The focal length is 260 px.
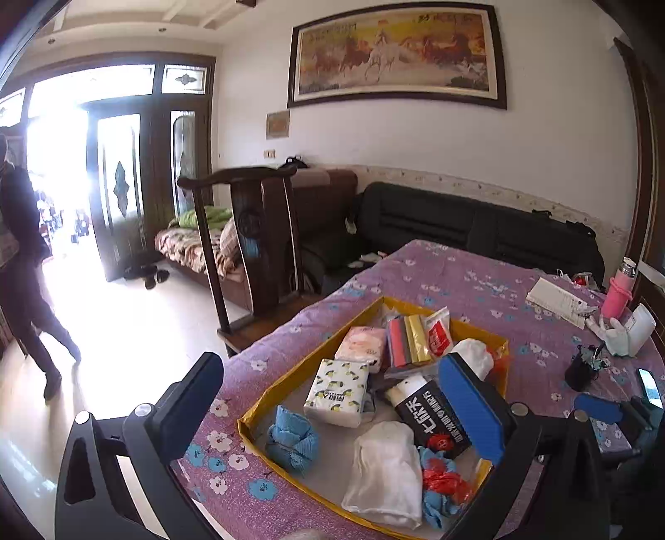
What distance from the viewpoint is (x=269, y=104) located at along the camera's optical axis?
2119 mm

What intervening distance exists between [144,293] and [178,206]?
1.231 metres

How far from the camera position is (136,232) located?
2208 mm

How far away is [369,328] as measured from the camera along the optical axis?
0.342 meters

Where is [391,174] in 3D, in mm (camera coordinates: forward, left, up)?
(1814, -467, 805)

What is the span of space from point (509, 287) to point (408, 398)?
1.678 ft

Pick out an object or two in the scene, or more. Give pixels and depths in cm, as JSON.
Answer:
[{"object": "pink tissue pack", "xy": [360, 343], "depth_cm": 30.7}, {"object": "lemon-print tissue pack", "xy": [338, 391], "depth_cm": 23.3}, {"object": "white cloth", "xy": [384, 469], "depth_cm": 18.1}, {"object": "white plastic bag", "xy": [474, 353], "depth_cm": 25.5}, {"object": "yellow tray", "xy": [266, 405], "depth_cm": 23.5}, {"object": "black packet", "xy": [432, 418], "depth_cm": 21.4}]

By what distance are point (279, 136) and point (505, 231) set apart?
214.0cm

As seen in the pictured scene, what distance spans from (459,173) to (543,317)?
1.452 meters

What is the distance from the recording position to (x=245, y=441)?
18.8 centimetres

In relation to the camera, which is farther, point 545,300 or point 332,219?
point 332,219

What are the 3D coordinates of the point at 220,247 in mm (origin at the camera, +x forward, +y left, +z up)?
(1539, 716, 206)

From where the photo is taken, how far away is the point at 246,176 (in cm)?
75.2

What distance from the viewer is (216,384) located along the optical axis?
3.58 inches

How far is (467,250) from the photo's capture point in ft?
4.628

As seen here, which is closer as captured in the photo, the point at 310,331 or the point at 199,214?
the point at 310,331

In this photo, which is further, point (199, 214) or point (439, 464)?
point (199, 214)

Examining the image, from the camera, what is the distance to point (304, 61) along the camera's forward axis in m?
1.729
